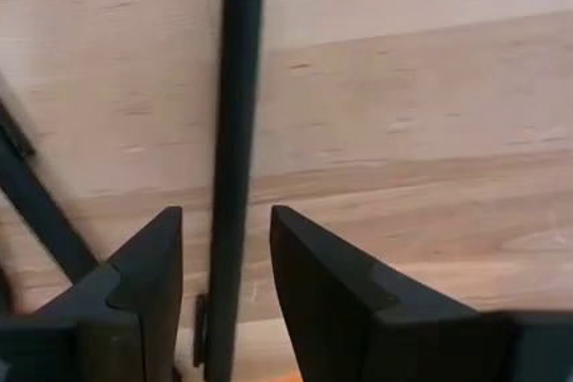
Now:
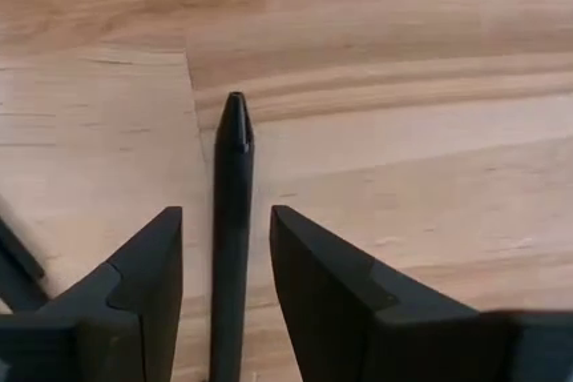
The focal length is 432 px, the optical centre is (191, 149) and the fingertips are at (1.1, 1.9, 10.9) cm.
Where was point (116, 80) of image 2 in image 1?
out of view
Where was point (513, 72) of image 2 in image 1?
out of view
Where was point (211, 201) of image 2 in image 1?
[216, 71]
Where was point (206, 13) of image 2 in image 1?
out of view
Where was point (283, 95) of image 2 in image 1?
out of view
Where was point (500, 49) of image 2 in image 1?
out of view
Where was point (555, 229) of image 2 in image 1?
out of view
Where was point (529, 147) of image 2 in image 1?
[560, 17]
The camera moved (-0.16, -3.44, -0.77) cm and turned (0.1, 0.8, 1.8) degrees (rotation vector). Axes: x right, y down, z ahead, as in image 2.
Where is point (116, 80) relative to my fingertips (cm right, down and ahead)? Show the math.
In image 1: out of view, so can't triangulate
Depth ≈ 10.5 cm
Right of the camera = (x - centre x) × depth / focal length = (116 - 191) × 10.5 / 432 = -1.8 cm
Down from the camera = (y - centre y) × depth / focal length = (80 - 149) × 10.5 / 432 = -1.7 cm
From the fingertips = (right, down, depth) - fingertips = (-1.8, -1.7, 10.5) - (1.1, 1.9, 10.9) = (-2.9, -3.6, -0.4) cm
Is that point where the fingertips would close? no
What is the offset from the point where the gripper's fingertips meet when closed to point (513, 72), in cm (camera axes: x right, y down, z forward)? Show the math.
In image 1: out of view, so can't triangulate
Depth ≈ 10.5 cm
Right of the camera = (x - centre x) × depth / focal length = (513 - 191) × 10.5 / 432 = 7.8 cm
Down from the camera = (y - centre y) × depth / focal length = (72 - 149) × 10.5 / 432 = -1.9 cm
From the fingertips = (right, down, depth) - fingertips = (7.8, -1.9, 10.5) - (1.1, 1.9, 10.9) = (6.7, -3.8, -0.4) cm
Is that point where the fingertips would close? no
